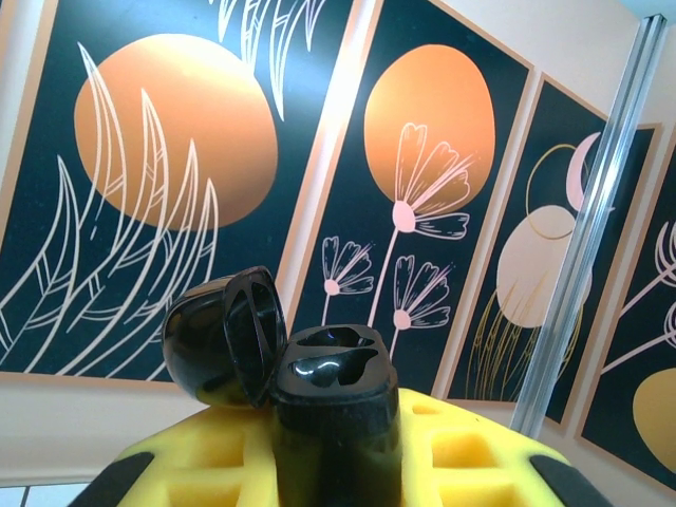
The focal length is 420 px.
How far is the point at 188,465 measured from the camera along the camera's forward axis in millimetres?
65

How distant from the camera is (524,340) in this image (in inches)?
33.72

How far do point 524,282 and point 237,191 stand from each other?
59.1 cm

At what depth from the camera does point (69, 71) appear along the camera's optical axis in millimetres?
433

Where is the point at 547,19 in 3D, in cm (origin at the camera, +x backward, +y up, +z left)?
(-72.5, 41.4, -37.1)

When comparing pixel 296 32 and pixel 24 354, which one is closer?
pixel 24 354

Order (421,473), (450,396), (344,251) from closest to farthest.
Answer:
(421,473), (344,251), (450,396)

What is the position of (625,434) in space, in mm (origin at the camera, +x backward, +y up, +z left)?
(-736, -318, -516)

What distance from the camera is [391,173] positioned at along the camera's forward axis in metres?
0.637

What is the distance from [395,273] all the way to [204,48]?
1.359 feet

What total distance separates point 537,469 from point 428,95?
2.136ft

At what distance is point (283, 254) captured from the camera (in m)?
0.581

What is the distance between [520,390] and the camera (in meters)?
0.881

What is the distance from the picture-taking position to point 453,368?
77.6 cm

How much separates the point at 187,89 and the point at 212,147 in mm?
71

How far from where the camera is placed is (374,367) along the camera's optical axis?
75 millimetres

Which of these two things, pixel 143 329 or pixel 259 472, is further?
pixel 143 329
